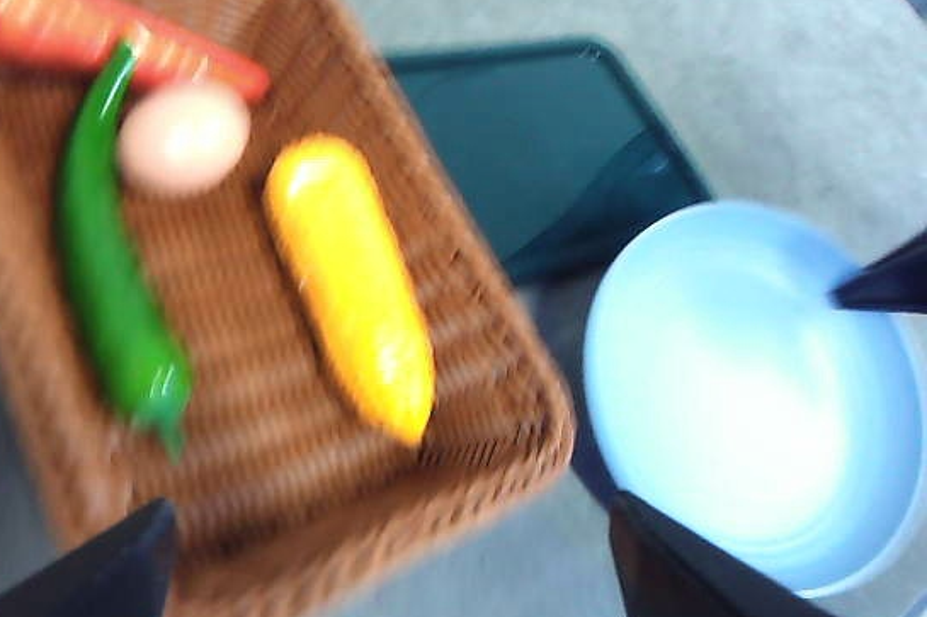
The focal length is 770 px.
If the wrist turned the camera away from the green pepper at pixel (113,279), would it be turning right or left?
Answer:
right
If you cut the photo in half but wanted to keep the green pepper at pixel (113,279), which half would you throw away, left or right?
Answer:
right
